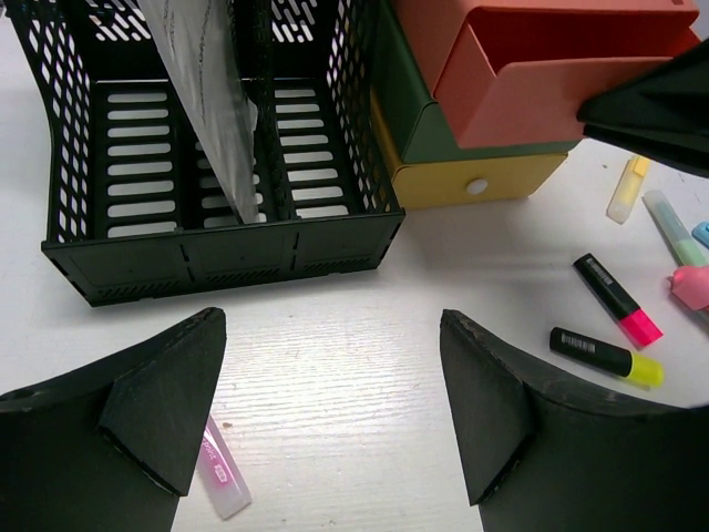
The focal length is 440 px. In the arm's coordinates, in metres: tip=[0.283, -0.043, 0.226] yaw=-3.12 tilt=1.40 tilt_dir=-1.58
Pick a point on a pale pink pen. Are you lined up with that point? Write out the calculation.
Pale pink pen: at (225, 484)
Going straight down, the gripper lands at: (284, 427)
Error right in the picture ≈ -0.039 m
Error up in the picture ≈ -0.041 m
Picture right, in the arm's axes = (cos(yaw), sin(yaw)) = (cos(-3.12), sin(-3.12)) = (-1.000, -0.022)
Picture up, in the arm's axes = (-sin(yaw), cos(yaw)) = (0.022, -1.000)
Move = error right × picture right + error up × picture up = -0.039 × (-1.000, -0.022) + (-0.041) × (0.022, -1.000) = (0.038, 0.042) m
Target = tip + move = (0.283, -0.043) + (0.038, 0.042) = (0.321, -0.001) m
Length of the move = √(0.038² + 0.042²) = 0.057 m
Lined up (within 0.02 m)? 0.057 ≥ 0.02, so no
